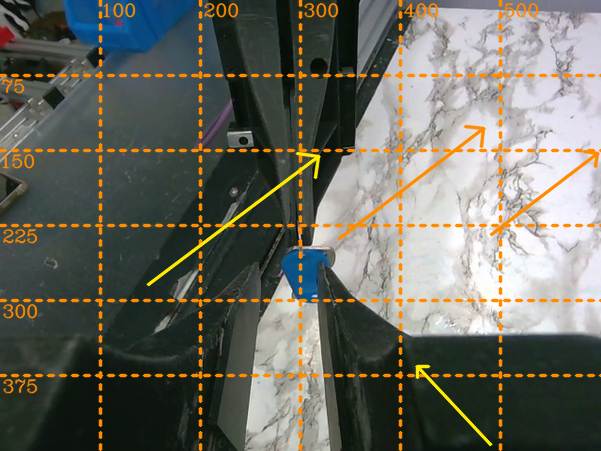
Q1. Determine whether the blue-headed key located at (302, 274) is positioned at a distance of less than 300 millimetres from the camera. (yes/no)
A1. Yes

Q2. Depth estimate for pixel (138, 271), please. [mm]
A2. 422

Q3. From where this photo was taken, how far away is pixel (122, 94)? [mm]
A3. 628

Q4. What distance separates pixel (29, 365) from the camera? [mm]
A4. 33

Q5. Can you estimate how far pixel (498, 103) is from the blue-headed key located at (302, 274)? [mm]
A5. 415

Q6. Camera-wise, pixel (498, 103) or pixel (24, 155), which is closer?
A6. pixel (498, 103)

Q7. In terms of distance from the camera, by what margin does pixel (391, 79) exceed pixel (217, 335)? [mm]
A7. 437

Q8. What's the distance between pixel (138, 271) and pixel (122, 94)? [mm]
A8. 367

